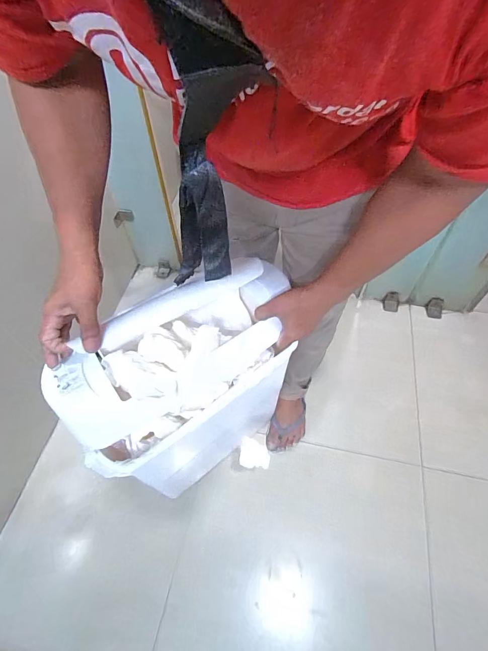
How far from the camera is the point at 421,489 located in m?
0.91

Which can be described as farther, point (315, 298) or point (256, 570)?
point (256, 570)

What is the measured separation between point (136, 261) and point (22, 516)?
35.13 inches

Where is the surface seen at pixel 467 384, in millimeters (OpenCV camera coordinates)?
(739, 196, 1146)

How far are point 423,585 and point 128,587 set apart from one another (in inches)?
26.67

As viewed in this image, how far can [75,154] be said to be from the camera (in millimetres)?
399

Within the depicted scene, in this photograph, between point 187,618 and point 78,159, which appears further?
point 187,618

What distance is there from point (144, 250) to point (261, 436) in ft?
2.78

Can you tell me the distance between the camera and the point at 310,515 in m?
0.90

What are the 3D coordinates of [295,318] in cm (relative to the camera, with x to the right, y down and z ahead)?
(8.1, -1.1, 55.2)

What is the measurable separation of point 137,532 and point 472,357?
3.802 ft

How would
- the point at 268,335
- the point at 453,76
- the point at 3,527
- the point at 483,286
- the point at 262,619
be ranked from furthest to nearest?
1. the point at 483,286
2. the point at 3,527
3. the point at 262,619
4. the point at 268,335
5. the point at 453,76

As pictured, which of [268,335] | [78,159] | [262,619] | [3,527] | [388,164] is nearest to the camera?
[78,159]

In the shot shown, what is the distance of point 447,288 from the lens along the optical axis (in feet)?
3.80

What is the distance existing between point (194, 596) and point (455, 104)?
989 mm

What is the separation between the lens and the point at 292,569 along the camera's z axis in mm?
827

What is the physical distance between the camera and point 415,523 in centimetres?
86.5

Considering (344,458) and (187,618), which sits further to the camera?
(344,458)

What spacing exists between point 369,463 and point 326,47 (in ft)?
3.28

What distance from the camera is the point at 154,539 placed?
0.86 m

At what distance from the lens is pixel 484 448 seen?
105.4 cm

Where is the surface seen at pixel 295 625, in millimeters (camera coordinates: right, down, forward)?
(113, 659, 760)

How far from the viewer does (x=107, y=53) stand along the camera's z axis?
9.94 inches
